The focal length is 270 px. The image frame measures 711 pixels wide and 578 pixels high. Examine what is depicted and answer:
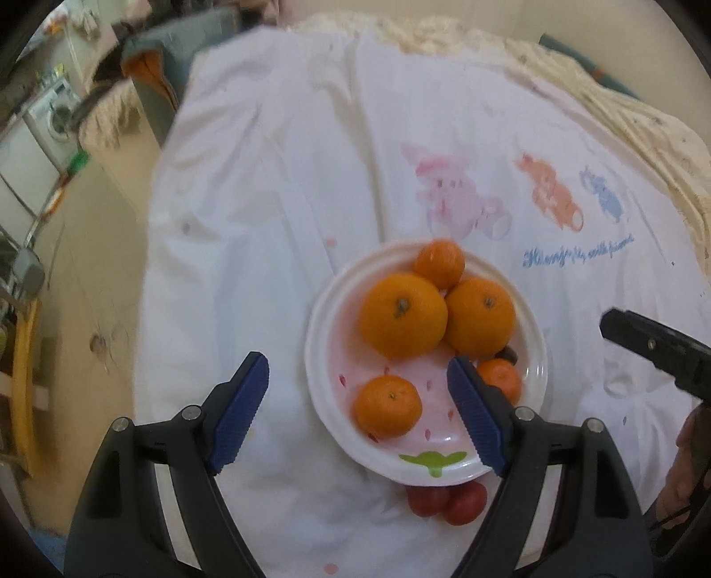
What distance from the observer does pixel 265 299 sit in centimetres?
20.6

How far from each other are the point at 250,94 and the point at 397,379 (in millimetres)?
440

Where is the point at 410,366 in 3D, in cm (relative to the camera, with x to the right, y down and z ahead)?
(4.2, 6.4, 20.9)

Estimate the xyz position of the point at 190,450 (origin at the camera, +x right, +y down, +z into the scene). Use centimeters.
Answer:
(-4.5, 4.5, 5.4)

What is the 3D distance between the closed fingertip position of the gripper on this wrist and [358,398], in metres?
0.06

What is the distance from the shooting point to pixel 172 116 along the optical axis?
0.27m

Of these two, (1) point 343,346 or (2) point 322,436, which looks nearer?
(2) point 322,436

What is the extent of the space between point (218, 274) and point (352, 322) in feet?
0.37

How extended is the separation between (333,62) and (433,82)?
200 mm

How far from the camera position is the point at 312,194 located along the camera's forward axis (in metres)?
0.26

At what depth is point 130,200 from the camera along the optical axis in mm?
622

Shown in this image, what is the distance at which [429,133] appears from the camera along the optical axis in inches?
13.23

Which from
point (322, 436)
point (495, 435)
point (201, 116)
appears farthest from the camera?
point (201, 116)

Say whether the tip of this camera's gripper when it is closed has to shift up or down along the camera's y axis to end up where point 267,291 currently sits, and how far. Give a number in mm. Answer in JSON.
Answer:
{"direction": "up", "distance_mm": 30}

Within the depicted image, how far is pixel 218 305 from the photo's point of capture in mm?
190

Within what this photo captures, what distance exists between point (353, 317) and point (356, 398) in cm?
6.4

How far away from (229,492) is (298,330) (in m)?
0.14

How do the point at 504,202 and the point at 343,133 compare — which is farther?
the point at 343,133

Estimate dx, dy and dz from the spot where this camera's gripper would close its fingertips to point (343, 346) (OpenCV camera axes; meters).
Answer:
(-0.010, 0.011, 0.072)

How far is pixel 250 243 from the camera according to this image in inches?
8.71

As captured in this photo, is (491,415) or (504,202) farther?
(504,202)

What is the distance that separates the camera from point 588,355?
8.01 inches

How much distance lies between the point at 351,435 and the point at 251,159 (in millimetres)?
291

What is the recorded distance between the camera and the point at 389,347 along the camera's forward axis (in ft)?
0.60

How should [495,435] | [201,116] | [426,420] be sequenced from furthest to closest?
[201,116], [426,420], [495,435]

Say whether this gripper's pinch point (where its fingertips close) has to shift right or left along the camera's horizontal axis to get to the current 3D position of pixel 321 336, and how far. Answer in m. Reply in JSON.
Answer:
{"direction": "left", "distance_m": 0.025}

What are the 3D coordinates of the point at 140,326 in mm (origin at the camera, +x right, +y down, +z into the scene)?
(-199, 37, 192)
